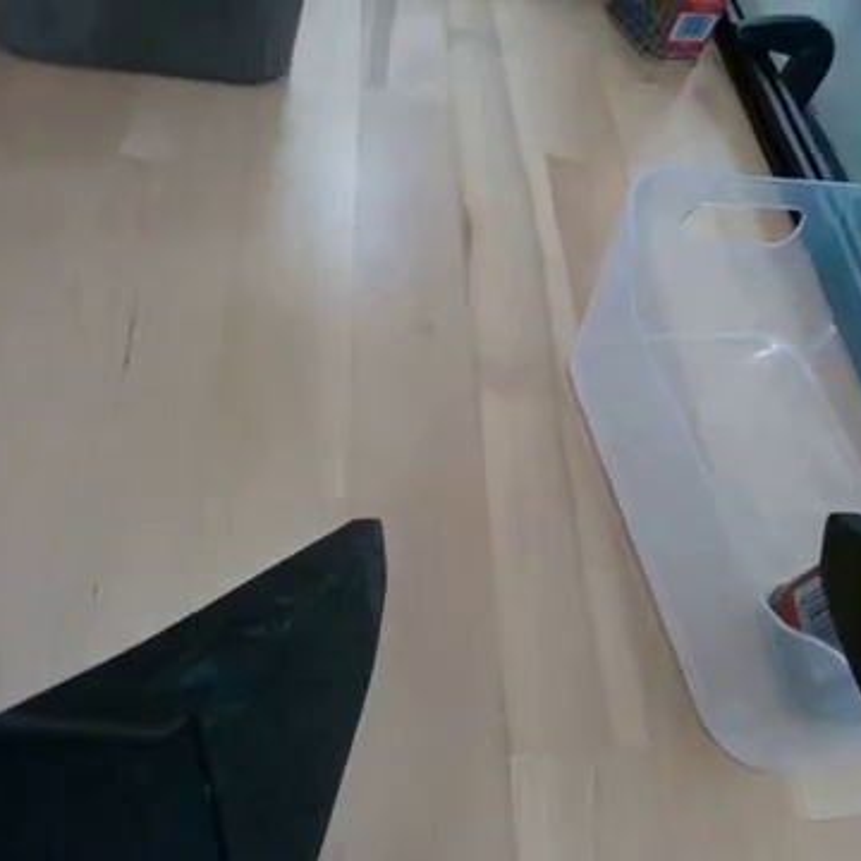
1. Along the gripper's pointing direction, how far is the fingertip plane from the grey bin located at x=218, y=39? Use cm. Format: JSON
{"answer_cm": 26.8}
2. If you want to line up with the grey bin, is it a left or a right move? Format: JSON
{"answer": "left"}
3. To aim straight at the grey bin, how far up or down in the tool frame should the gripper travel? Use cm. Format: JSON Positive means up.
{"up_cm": 9.5}
